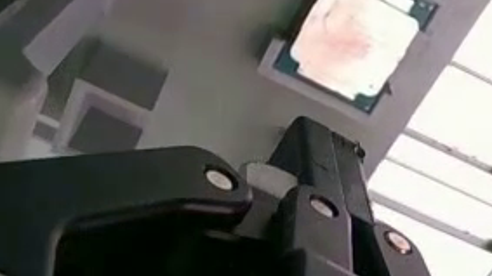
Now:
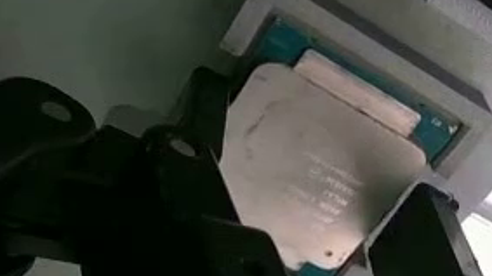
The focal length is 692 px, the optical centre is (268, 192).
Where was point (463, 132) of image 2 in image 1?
[437, 9]
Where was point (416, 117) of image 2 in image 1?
[411, 2]
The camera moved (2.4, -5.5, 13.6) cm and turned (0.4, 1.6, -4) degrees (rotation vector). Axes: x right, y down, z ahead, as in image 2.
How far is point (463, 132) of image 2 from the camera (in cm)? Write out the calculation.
Same point in image 1: (437, 9)
Lens distortion: small
Corrected for the turn = (437, 9) rotated by (-0.4, -1.6, 4) degrees = (428, 27)
Disparity in y = 27 − 132 = -105 px
Pixels from centre = 27 − 192 = -165 px
Depth = (focal length × move down − pixels from centre × move ahead) / disparity = (692 × (-5.5) − (-165) × 13.6) / (-105) = (-3806 − (-2244)) / (-105) = -1562 / (-105) = 14.9 cm
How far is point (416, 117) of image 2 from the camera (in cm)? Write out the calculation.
Same point in image 1: (411, 2)
Lens distortion: small
Corrected for the turn = (411, 2) rotated by (-0.4, -1.6, 4) degrees = (403, 18)
Disparity in y = 18 − 117 = -99 px
Pixels from centre = 18 − 192 = -174 px
Depth = (focal length × move down − pixels from centre × move ahead) / disparity = (692 × (-5.5) − (-174) × 13.6) / (-99) = (-3806 − (-2366.4)) / (-99) = -1439.6 / (-99) = 14.5 cm
